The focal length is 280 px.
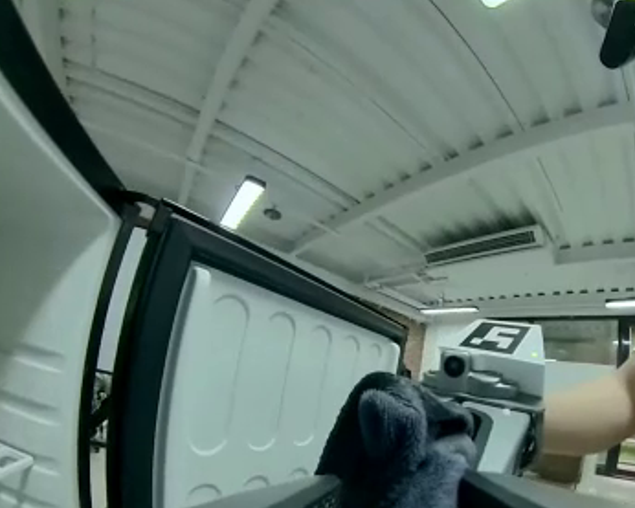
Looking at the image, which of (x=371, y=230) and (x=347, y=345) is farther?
(x=371, y=230)

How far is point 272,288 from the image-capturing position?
0.963ft

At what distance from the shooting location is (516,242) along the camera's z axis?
2.332 meters

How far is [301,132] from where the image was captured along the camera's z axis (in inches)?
96.67

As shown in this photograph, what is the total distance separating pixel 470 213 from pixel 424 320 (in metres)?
2.508

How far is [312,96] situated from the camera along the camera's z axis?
2089mm

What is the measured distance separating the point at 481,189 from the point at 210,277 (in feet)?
8.727

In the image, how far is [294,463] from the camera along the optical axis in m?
0.275

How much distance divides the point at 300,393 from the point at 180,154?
3230mm

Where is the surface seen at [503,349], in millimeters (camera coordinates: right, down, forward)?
(143, 69, 173)

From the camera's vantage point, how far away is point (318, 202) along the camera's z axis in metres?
3.365

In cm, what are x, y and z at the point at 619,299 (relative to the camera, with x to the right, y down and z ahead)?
(392.1, 31.2, 229.9)

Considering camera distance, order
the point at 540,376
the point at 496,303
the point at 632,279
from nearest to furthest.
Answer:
the point at 540,376, the point at 632,279, the point at 496,303

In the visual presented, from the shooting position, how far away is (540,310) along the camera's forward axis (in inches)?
131.11

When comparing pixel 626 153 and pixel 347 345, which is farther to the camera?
pixel 626 153

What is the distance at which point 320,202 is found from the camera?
3353 mm

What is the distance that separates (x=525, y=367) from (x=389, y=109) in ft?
7.216

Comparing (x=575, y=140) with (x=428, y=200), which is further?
(x=428, y=200)

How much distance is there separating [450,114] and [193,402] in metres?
2.224

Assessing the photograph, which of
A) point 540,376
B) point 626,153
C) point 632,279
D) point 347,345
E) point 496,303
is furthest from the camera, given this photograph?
point 496,303

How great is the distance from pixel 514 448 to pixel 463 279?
4.142 m

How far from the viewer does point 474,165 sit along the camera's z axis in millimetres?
1942

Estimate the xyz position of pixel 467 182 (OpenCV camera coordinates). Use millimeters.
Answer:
(1279, -704, 2294)
